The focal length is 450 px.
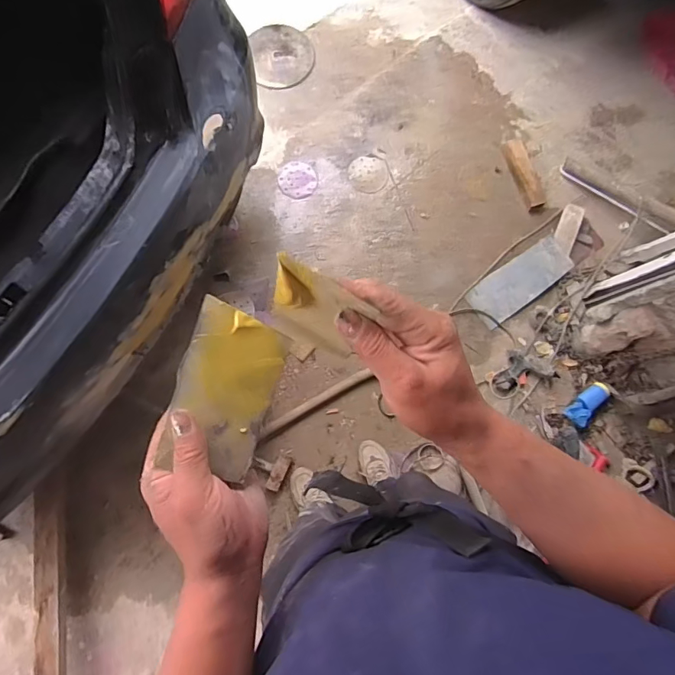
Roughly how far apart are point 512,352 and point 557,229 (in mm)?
491

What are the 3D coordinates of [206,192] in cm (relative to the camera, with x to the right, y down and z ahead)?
(-29.6, -32.8, 102.8)

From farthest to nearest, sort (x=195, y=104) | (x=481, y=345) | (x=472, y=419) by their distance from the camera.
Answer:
(x=481, y=345), (x=195, y=104), (x=472, y=419)

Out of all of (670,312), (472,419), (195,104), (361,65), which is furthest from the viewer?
(361,65)

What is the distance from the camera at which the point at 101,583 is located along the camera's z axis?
1.37m

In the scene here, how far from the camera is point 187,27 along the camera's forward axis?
871 mm

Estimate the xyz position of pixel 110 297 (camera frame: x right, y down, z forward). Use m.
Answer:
(-0.454, -0.078, 0.898)

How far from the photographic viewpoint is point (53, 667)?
4.114ft

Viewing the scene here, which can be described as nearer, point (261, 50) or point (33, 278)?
point (33, 278)

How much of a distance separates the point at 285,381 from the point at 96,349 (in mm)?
690

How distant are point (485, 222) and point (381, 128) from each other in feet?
1.73

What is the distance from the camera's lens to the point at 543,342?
1.58 m

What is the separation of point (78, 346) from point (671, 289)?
1480mm

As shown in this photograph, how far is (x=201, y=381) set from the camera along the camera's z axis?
1.142 feet

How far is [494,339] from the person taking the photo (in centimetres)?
157.7

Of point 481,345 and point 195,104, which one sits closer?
point 195,104

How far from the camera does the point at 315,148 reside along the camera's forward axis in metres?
1.66

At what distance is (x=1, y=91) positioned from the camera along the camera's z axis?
1.28 m

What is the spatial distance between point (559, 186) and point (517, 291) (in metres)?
0.45

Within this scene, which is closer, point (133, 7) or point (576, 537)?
point (576, 537)

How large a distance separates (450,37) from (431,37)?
75 millimetres

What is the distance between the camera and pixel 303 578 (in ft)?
1.31

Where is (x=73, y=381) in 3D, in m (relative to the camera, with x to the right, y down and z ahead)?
(-0.540, 0.090, 0.911)
